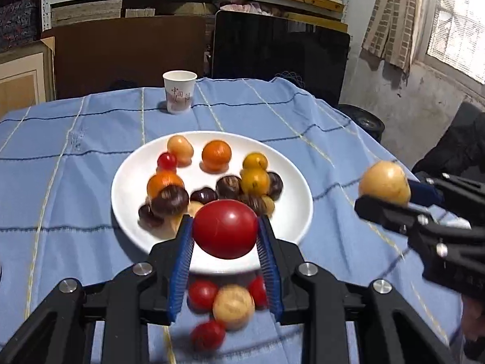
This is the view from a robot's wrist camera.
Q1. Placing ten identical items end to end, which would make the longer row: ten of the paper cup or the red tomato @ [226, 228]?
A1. The paper cup.

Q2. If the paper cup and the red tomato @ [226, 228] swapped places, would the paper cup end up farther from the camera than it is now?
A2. No.

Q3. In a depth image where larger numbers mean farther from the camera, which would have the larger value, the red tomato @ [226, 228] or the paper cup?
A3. The paper cup.

